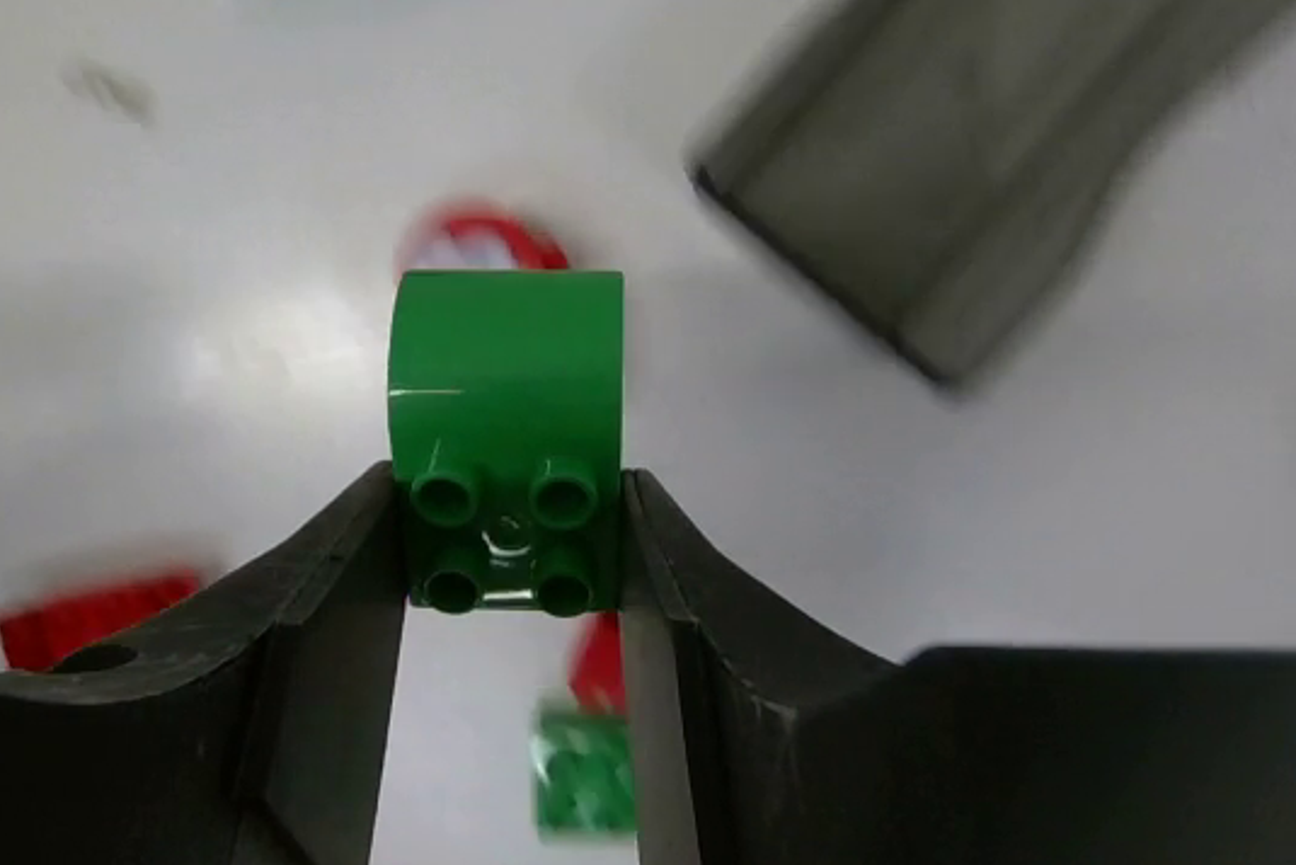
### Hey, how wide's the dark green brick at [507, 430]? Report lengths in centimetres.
roughly 3.1 centimetres

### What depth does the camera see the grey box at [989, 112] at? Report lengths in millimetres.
264 millimetres, roughly.

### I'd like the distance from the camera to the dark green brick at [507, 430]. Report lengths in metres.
0.128 metres from the camera.

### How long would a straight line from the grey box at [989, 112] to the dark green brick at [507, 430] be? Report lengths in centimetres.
Around 20.3 centimetres, point to point.

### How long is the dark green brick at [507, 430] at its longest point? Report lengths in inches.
2.0 inches.

